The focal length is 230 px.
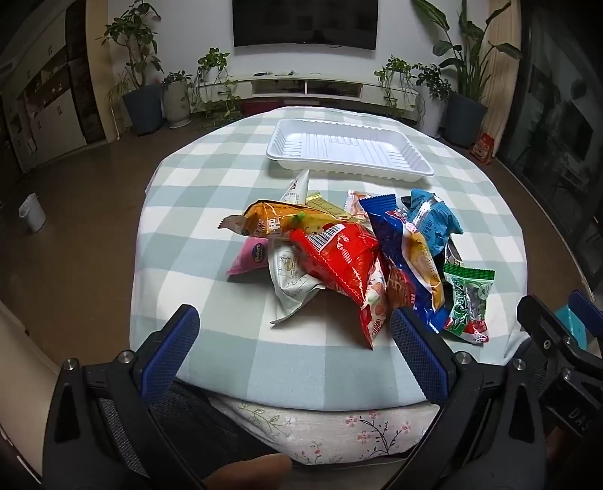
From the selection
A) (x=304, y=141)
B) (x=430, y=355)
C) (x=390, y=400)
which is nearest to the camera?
(x=430, y=355)

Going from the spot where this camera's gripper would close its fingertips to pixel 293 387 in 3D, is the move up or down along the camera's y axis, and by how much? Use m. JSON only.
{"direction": "down", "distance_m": 0.084}

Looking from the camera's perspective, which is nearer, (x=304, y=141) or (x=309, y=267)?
(x=309, y=267)

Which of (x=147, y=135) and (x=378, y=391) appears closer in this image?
(x=378, y=391)

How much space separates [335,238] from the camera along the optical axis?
0.185 metres

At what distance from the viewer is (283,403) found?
155 millimetres

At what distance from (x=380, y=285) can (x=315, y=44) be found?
2443 millimetres

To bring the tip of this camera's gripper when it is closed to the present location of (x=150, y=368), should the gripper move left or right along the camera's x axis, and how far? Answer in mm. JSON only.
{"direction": "left", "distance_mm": 48}

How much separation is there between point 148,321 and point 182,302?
0.044 metres

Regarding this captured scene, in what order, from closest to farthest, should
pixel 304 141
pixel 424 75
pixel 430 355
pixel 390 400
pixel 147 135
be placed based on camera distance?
pixel 430 355, pixel 390 400, pixel 304 141, pixel 424 75, pixel 147 135

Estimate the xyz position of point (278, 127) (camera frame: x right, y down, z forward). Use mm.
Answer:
(-34, -241, 448)

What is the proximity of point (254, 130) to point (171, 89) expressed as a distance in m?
2.041

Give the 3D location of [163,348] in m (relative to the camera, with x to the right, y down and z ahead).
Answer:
(-0.048, 0.039, 0.070)

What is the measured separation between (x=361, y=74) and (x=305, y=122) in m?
2.055

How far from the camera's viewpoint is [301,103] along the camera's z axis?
2056mm

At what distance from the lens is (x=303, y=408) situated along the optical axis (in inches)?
6.01

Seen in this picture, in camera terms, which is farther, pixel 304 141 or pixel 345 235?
pixel 304 141

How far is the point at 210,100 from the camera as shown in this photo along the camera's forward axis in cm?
195.7

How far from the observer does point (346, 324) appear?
206 millimetres

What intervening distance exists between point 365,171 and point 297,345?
0.299 metres

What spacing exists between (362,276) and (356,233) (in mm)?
37

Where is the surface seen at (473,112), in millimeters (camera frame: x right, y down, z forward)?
(1828, -1328, 1561)

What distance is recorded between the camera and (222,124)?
1.999 meters

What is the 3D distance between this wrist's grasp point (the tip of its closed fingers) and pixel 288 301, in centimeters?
6.8

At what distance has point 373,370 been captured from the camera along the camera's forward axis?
0.173 m

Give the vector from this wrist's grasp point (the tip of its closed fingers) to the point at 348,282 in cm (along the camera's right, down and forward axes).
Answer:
(3.9, -0.6, 3.3)

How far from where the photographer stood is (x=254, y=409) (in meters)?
0.155
